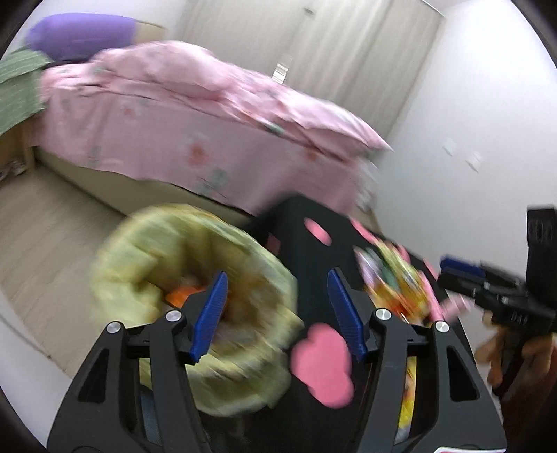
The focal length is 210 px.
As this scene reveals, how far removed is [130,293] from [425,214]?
4.944 ft

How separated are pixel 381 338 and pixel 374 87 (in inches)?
96.26

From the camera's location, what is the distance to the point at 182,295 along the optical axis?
0.861ft

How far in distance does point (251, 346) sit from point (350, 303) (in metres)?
0.15

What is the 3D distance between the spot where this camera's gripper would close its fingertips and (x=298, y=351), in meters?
0.11

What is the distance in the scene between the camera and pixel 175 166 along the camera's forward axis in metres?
0.60

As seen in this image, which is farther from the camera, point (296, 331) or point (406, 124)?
point (406, 124)

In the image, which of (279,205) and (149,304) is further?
(279,205)

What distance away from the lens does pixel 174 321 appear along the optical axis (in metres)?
0.07

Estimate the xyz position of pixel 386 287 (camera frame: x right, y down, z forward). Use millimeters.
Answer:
(148, 86, 249)

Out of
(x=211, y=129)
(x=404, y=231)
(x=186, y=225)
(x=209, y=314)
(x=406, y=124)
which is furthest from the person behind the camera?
(x=406, y=124)

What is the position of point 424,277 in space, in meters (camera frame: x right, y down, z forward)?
(0.321, 0.119, 0.371)

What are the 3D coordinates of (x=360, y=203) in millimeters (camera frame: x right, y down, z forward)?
(797, -183, 1909)

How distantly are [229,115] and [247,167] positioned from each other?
0.16 meters

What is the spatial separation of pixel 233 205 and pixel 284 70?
6.344 ft

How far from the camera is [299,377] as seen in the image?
6.21 inches

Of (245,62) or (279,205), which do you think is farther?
(245,62)

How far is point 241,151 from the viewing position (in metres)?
0.56

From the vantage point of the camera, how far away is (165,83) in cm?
45.7

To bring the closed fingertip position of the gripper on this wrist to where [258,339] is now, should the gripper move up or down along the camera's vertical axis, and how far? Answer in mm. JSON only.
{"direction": "down", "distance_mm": 85}

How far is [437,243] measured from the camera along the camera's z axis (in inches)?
38.18

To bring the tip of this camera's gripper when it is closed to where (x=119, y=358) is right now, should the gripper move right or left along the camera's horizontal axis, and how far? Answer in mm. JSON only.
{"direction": "left", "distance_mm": 52}

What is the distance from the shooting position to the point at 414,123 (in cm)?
156.6

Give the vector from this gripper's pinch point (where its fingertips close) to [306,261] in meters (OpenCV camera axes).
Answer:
(0.044, 0.019, 0.164)

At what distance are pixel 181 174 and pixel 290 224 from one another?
0.44m

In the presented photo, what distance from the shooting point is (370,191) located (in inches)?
74.25

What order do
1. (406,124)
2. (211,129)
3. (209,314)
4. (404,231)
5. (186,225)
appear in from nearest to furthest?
(209,314) < (186,225) < (211,129) < (404,231) < (406,124)
